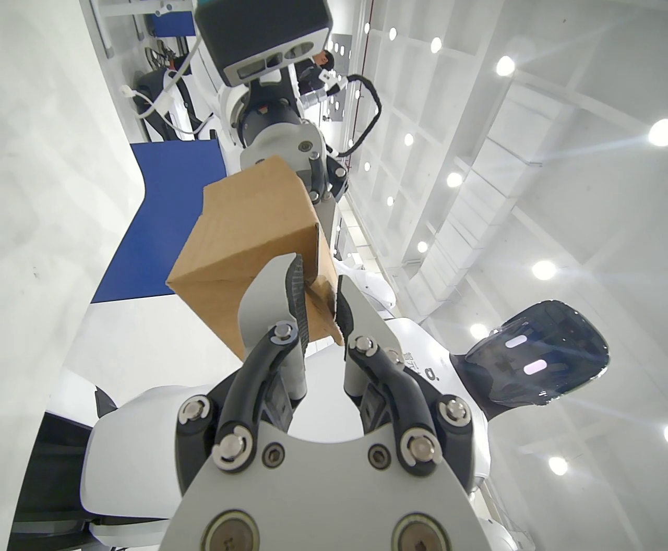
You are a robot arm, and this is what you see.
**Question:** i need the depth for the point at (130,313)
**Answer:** 1658 millimeters

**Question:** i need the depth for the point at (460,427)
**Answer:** 69 millimeters

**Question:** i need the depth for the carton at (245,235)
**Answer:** 146 millimeters

